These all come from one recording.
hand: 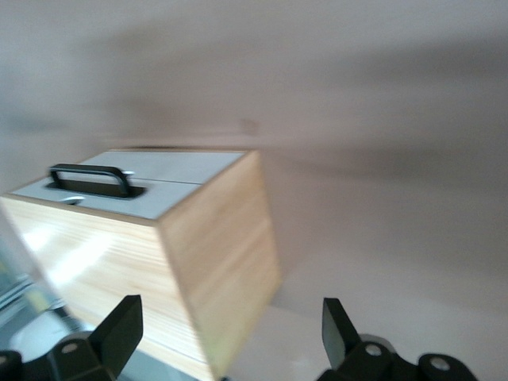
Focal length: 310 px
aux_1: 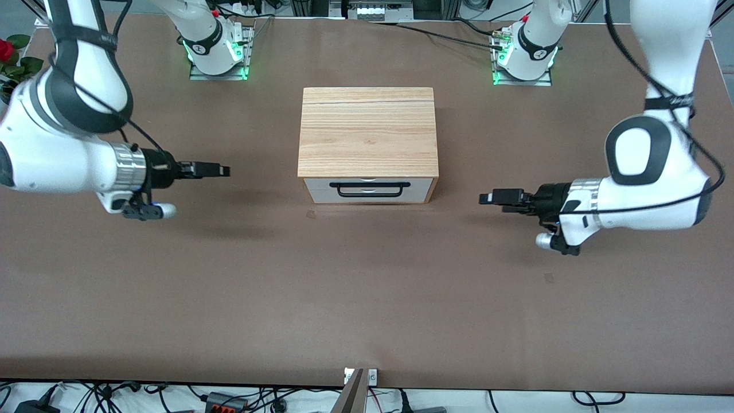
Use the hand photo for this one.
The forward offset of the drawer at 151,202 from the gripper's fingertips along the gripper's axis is 17.5 cm.
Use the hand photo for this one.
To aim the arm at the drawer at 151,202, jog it 10.1 cm to the left and 2.8 cm up.
